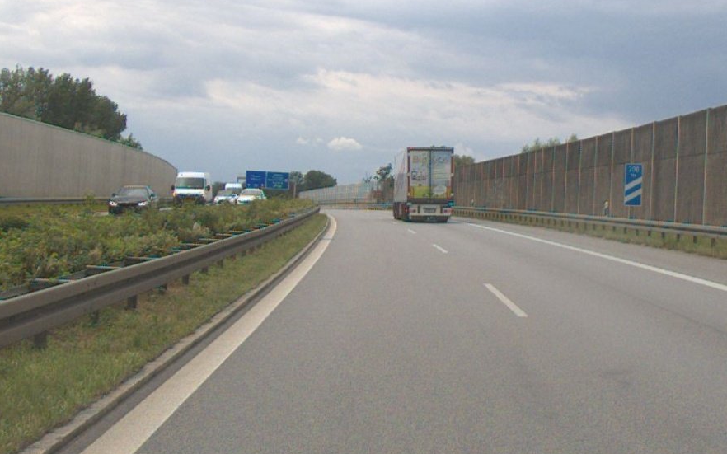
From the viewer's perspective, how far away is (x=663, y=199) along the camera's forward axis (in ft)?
161

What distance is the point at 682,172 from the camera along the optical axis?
46382 mm

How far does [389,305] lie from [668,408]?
9076mm

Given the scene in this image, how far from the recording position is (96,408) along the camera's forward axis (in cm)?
916

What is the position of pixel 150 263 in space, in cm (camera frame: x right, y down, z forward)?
(-238, 38, 1506)

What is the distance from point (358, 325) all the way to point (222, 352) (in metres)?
3.03

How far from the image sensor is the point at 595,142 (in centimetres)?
6321

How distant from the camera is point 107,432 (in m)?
8.61

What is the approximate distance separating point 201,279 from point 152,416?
10843mm

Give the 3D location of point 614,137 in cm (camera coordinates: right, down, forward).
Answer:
(1121, -381, 5891)

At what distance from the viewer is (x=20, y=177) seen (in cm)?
6712

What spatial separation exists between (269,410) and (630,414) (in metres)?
2.54

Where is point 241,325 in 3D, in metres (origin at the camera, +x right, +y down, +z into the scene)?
(-1.41, 1.08, 15.57)

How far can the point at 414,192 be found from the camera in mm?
72832

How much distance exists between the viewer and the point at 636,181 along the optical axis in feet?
163

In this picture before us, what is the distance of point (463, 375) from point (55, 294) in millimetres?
3437

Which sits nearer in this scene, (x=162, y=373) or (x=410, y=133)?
(x=162, y=373)

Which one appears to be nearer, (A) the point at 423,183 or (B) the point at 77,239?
(B) the point at 77,239

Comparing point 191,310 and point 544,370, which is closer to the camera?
point 544,370

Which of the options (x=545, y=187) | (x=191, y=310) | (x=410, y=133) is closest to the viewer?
(x=191, y=310)

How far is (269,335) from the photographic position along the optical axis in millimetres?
14456

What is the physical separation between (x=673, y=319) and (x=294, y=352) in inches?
218

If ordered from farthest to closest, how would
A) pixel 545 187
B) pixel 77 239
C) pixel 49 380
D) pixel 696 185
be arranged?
pixel 545 187
pixel 696 185
pixel 77 239
pixel 49 380
